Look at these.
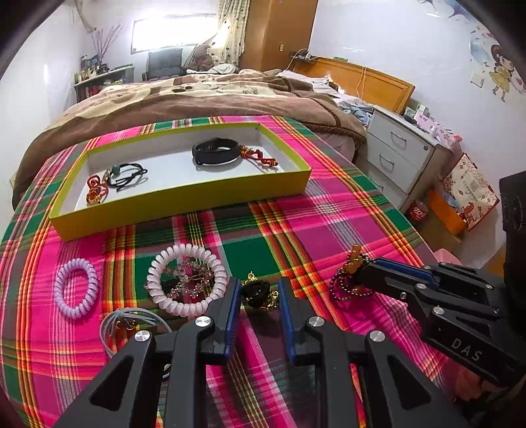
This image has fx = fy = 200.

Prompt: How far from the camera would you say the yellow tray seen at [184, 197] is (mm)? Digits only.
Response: 169

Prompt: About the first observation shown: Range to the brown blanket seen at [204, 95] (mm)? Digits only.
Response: 759

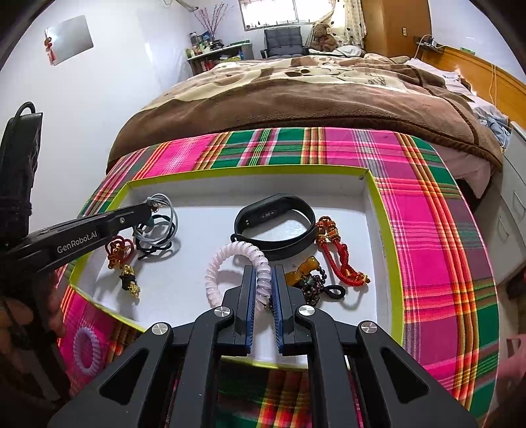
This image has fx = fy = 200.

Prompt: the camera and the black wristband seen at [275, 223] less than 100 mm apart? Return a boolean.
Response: false

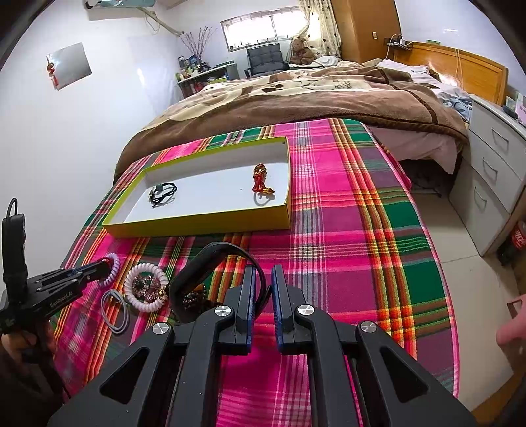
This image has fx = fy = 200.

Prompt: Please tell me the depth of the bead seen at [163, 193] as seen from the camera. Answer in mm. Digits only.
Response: 311

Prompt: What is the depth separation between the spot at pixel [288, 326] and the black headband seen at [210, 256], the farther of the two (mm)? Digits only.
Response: 61

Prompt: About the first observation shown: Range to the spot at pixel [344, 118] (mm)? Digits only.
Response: 837

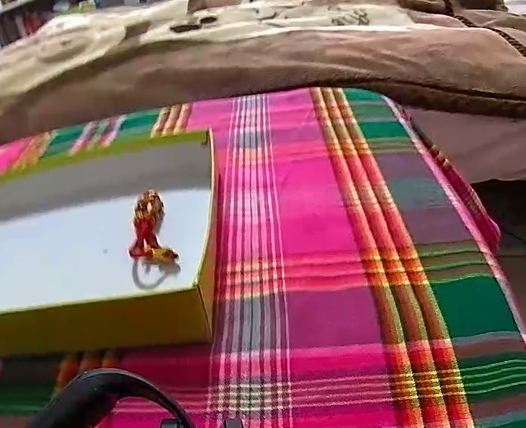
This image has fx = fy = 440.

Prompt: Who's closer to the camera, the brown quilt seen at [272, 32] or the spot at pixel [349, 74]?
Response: spot at pixel [349, 74]

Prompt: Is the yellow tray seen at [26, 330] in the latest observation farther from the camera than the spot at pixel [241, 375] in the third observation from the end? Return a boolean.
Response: true

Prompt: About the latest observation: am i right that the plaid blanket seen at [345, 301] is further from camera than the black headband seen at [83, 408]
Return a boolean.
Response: true

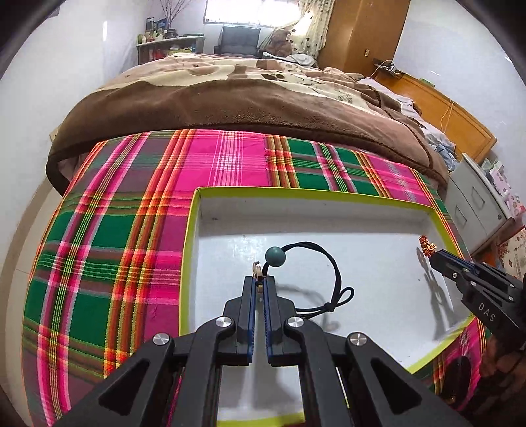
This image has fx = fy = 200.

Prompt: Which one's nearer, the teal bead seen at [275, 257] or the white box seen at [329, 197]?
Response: teal bead

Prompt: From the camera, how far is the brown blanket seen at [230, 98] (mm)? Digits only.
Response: 496

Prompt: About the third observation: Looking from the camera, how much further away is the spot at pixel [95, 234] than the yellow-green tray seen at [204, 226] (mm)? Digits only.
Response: 82

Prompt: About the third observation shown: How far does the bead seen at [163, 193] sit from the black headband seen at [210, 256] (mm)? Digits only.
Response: 234

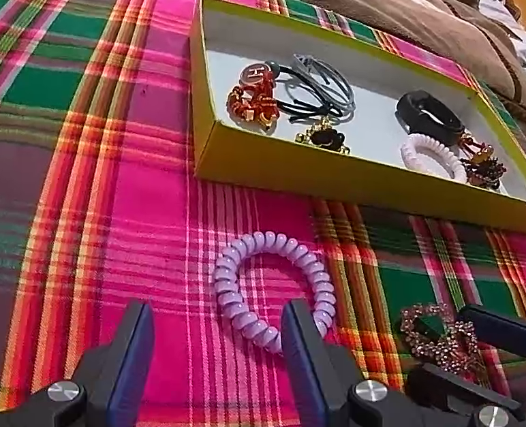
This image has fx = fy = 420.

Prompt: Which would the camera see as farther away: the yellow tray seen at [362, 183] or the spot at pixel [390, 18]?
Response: spot at pixel [390, 18]

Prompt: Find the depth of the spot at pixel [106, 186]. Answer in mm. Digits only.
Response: 173

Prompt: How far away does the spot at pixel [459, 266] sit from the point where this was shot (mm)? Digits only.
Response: 235

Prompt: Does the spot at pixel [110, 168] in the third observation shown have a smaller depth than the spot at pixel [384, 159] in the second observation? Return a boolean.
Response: false

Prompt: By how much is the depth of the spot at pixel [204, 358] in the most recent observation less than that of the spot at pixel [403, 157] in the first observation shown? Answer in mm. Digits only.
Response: 603

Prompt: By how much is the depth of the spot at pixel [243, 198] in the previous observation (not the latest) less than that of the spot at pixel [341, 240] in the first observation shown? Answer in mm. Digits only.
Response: 38

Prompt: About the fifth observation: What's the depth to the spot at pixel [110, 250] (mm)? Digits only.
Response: 132

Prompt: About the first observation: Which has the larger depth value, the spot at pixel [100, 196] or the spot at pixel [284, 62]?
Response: spot at pixel [284, 62]

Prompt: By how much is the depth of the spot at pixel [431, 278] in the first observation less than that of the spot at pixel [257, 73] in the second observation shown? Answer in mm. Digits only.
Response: 678

